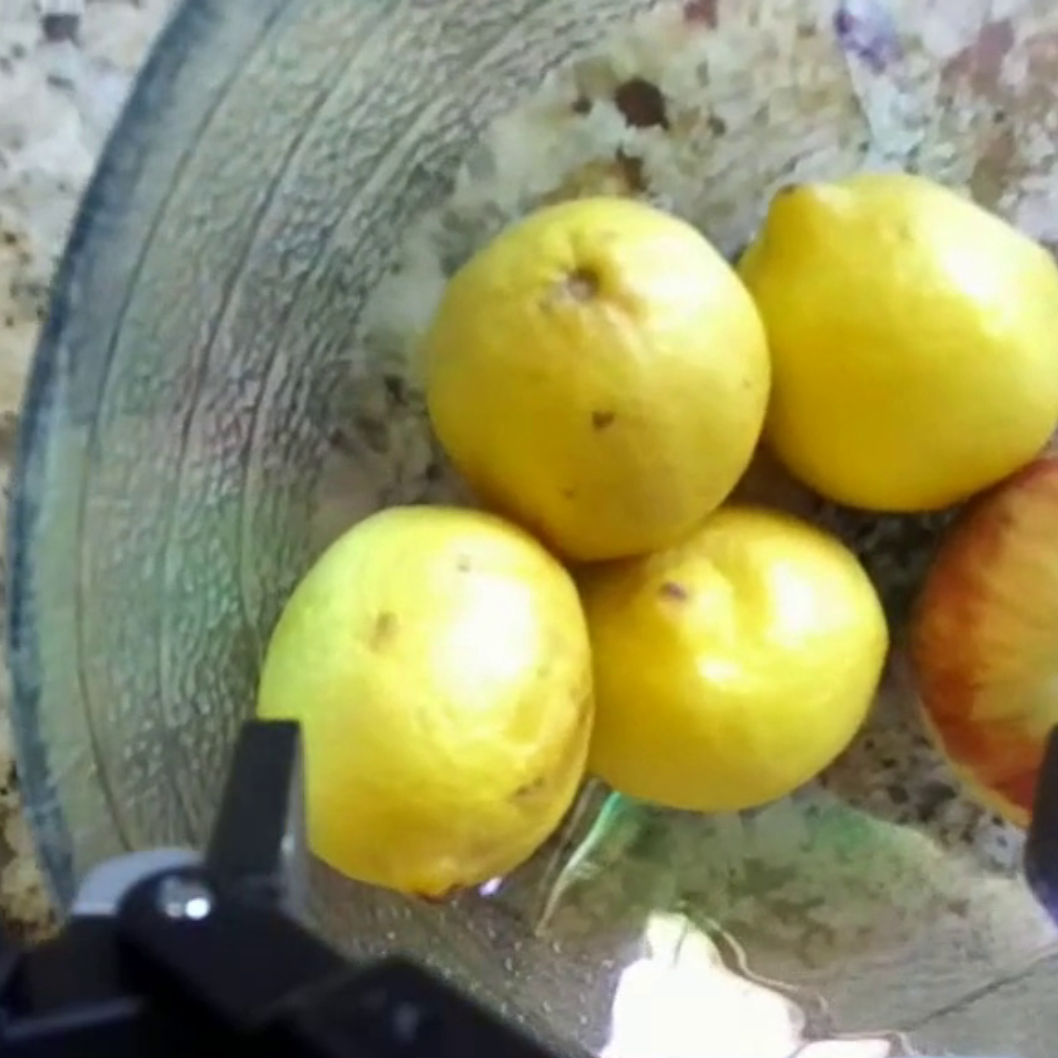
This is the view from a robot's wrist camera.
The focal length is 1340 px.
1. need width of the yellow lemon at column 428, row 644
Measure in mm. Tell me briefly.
53 millimeters or so.
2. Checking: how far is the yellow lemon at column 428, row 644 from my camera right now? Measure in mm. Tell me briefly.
Around 205 millimeters.
